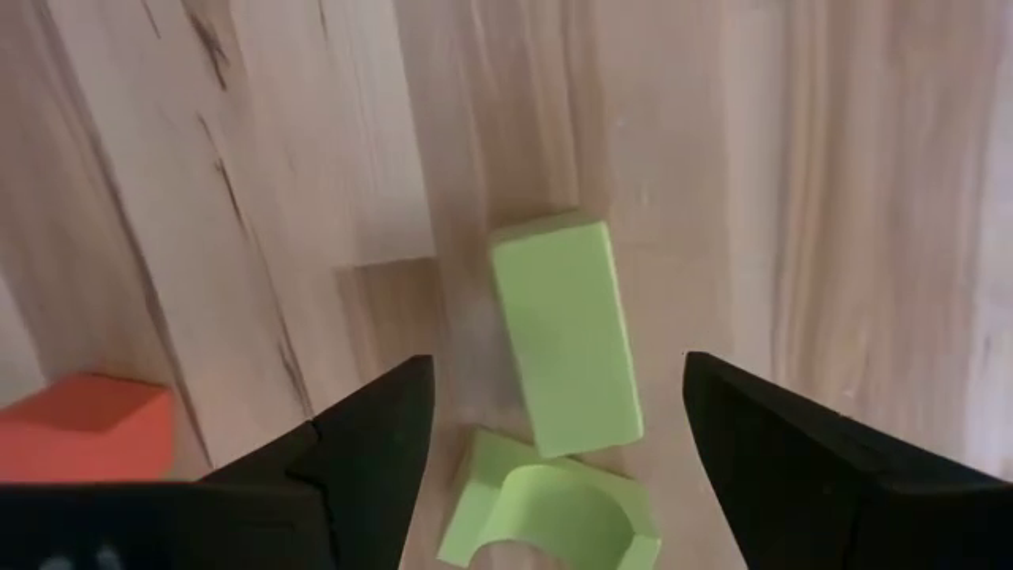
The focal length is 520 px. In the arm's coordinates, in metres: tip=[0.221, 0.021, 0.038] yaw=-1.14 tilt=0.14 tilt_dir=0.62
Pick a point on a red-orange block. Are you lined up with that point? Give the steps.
Red-orange block: at (86, 433)
Going straight down, the gripper lands at: (559, 334)
Error right in the image ≈ -0.127 m
Error up in the image ≈ -0.027 m
Image right, in the arm's axes = (cos(yaw), sin(yaw)) = (cos(-1.14), sin(-1.14)) = (0.418, -0.909)
Image up, in the arm's axes = (-sin(yaw), cos(yaw)) = (0.909, 0.418)
Move = error right * image right + error up * image up = -0.127 * (0.418, -0.909) + (-0.027) * (0.909, 0.418) = (-0.078, 0.104) m
New position = tip + move = (0.221, 0.021) + (-0.078, 0.104) = (0.143, 0.125) m
Distance to move = sqrt((-0.078)^2 + 0.104^2) = 0.130 m
Lined up (within 0.02 m)? 0.130 >= 0.02, so no
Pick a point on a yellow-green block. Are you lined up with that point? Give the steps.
Yellow-green block: at (554, 266)
Going straight down, the gripper lands at: (559, 334)
Error right in the image ≈ -0.001 m
Error up in the image ≈ 0.018 m
Image right, in the arm's axes = (cos(yaw), sin(yaw)) = (cos(-1.14), sin(-1.14)) = (0.418, -0.909)
Image up, in the arm's axes = (-sin(yaw), cos(yaw)) = (0.909, 0.418)
Move = error right * image right + error up * image up = -0.001 * (0.418, -0.909) + 0.018 * (0.909, 0.418) = (0.016, 0.008) m
New position = tip + move = (0.221, 0.021) + (0.016, 0.008) = (0.237, 0.029) m
Distance to move = sqrt(0.016^2 + 0.008^2) = 0.018 m
Lined up (within 0.02 m)? 0.018 < 0.02, so yes
